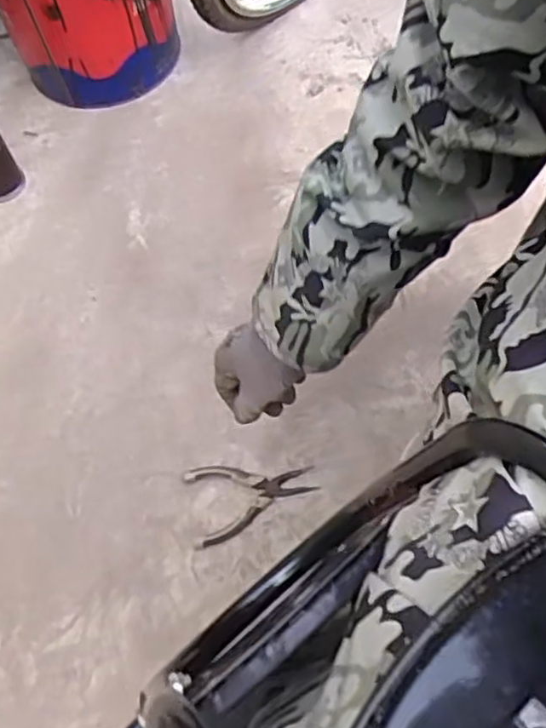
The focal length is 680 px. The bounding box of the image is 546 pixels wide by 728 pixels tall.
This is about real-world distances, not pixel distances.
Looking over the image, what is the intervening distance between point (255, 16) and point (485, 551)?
105.8cm

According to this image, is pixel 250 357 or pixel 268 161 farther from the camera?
pixel 268 161

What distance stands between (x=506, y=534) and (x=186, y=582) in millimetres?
536

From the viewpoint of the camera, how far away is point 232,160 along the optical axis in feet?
3.430

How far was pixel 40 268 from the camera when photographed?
981 mm

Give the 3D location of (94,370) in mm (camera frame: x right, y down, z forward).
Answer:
(-235, 6, 901)

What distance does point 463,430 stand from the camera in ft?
1.145

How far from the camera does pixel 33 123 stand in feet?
3.578

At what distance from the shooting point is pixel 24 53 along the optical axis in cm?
104.2

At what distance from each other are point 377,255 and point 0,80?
95.6 cm

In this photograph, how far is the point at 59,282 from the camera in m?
0.964

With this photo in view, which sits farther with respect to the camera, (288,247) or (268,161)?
(268,161)

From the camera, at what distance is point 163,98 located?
1116 mm

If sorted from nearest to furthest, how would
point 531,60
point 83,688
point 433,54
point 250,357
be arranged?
point 531,60 → point 433,54 → point 250,357 → point 83,688

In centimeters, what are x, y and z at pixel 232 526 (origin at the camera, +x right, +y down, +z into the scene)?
(-4.5, 18.0, 79.5)

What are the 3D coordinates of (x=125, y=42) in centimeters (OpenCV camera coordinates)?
(-23.5, -51.1, 102.0)

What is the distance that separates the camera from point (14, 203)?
1019mm

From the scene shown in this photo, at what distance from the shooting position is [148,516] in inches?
32.15

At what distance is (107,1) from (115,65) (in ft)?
0.445

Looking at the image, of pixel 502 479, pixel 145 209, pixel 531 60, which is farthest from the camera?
pixel 145 209

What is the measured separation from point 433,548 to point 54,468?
0.618 metres

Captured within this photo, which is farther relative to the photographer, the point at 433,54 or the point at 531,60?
the point at 433,54

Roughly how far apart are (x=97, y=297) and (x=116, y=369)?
117 millimetres
